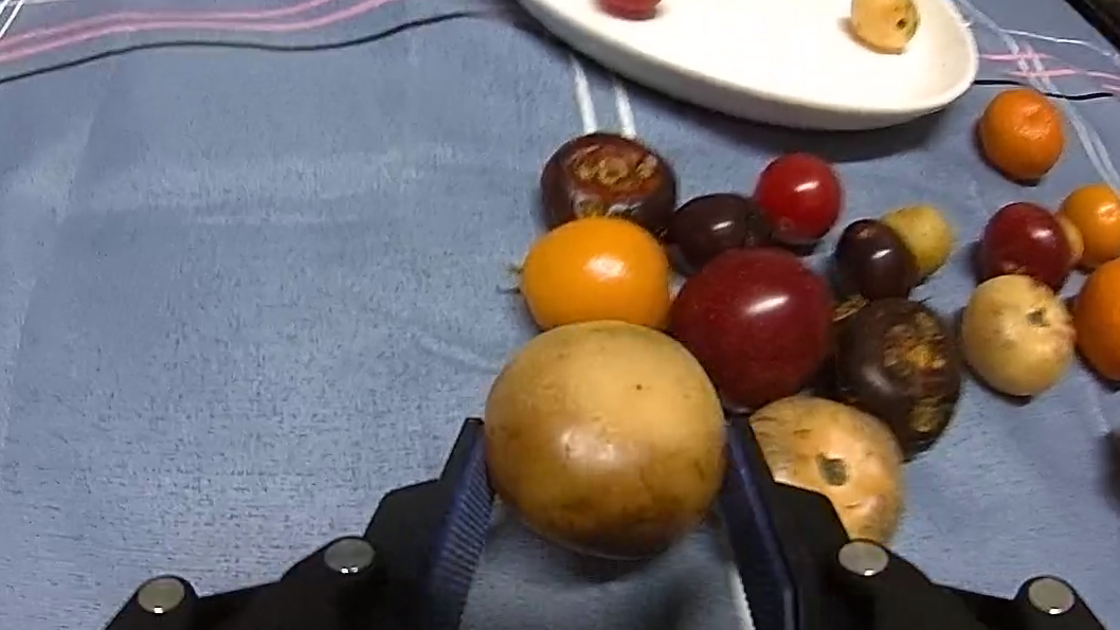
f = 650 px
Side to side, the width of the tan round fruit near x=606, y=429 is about 4.2 centimetres.
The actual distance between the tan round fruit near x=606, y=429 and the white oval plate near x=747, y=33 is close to 24.5 centimetres.
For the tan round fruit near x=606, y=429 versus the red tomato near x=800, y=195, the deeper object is the red tomato.
